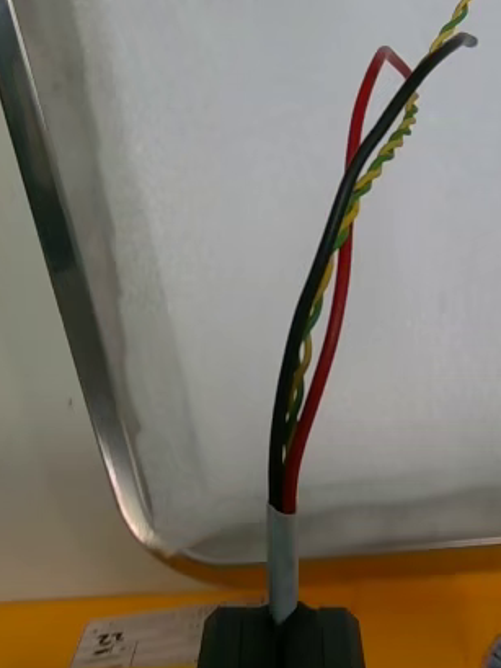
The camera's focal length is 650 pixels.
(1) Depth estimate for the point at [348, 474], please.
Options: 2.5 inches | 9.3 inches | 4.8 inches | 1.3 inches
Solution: 9.3 inches
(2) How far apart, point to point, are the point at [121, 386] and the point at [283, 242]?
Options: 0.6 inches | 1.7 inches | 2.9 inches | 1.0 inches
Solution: 2.9 inches
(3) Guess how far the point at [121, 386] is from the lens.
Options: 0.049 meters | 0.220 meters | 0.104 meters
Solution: 0.220 meters
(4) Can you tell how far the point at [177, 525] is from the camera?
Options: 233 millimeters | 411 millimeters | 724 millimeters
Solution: 233 millimeters
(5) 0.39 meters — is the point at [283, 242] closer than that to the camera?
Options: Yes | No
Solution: Yes
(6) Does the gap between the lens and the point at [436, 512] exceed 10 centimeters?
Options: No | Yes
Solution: Yes
